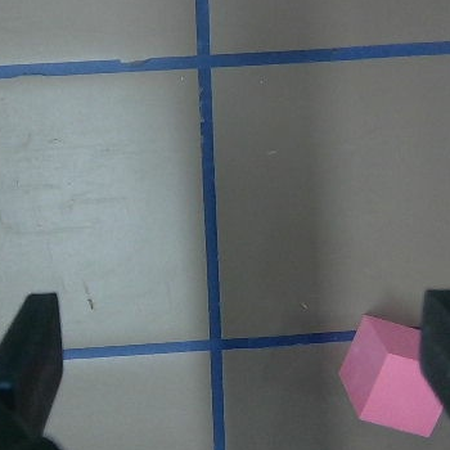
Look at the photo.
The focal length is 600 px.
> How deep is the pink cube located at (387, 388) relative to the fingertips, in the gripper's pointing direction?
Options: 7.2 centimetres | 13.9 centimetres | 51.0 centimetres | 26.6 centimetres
26.6 centimetres
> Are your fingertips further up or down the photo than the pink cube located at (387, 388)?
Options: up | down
up
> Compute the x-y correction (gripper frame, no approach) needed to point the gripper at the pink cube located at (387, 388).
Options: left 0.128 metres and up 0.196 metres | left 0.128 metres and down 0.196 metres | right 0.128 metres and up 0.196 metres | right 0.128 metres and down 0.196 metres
right 0.128 metres and down 0.196 metres
